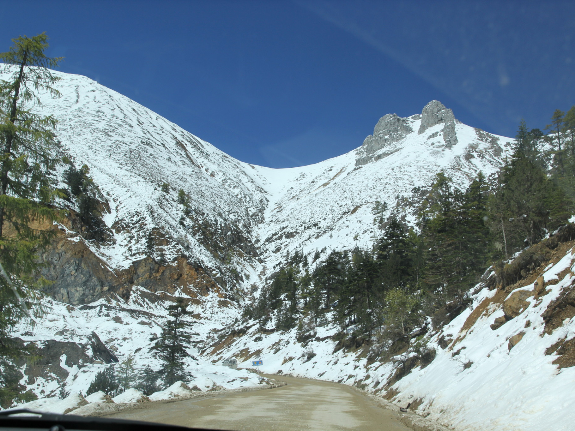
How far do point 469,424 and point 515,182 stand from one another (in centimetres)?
2232

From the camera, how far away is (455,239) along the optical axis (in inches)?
1127

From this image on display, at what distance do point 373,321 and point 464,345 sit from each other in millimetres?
23726

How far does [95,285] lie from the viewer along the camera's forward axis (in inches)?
2631

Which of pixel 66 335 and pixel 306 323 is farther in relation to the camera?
pixel 306 323

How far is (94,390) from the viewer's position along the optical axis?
1821cm

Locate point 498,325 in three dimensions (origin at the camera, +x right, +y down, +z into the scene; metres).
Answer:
(8.97, 4.65, 14.85)

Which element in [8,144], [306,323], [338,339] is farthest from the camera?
[306,323]

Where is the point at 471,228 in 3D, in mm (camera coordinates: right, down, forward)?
(16188, 1141, 30871)

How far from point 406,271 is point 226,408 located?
31.2m

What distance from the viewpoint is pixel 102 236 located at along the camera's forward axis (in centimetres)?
7941

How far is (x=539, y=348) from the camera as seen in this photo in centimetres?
1013

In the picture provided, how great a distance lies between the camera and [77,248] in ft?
222

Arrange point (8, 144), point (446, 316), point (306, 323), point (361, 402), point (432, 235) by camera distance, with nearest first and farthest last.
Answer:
point (8, 144) → point (361, 402) → point (446, 316) → point (432, 235) → point (306, 323)

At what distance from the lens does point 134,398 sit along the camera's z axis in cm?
1573

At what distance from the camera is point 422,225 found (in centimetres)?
7150

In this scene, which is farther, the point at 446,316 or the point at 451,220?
the point at 451,220

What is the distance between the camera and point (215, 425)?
9.77 metres

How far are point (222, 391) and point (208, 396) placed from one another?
3263 mm

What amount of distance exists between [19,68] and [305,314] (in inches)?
2249

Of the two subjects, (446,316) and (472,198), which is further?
(472,198)

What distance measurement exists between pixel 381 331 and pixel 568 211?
18604 mm

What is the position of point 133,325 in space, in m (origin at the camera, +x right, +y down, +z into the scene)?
(-26.30, 18.81, 62.24)
